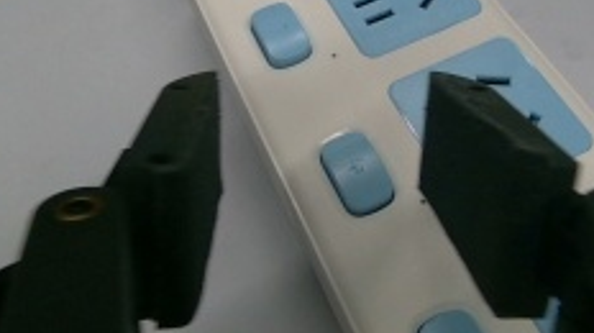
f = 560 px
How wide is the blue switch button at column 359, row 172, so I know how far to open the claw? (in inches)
0.5 inches.
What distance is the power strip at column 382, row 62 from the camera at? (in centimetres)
13.7 centimetres.
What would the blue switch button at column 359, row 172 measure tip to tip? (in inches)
0.7 inches.
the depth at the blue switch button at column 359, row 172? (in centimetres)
12.3 centimetres.
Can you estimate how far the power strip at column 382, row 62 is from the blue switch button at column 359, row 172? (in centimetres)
3.0 centimetres.
